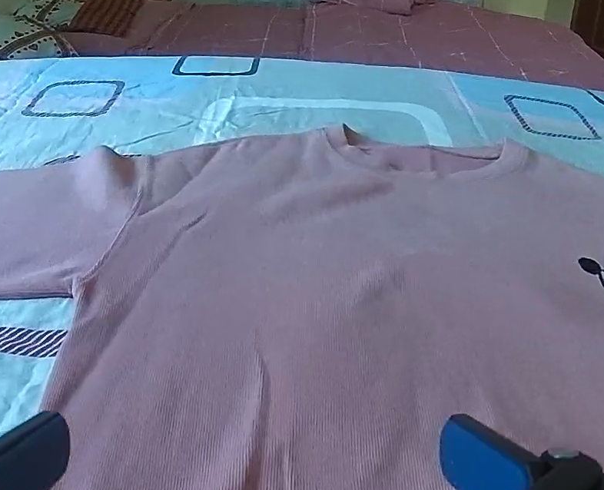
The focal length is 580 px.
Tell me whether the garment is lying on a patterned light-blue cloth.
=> Yes, it is spread out on a light-blue cloth with a printed pattern.
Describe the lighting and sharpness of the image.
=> Dim, soft indoor light; slightly soft focus.
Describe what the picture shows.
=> A pink ribbed long-sleeved top is laid out on a light-blue patterned cloth, with a dusty-pink cover behind it and two dark gripper tips at the bottom of the view.
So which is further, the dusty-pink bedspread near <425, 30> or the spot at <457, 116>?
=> The dusty-pink bedspread near <425, 30>.
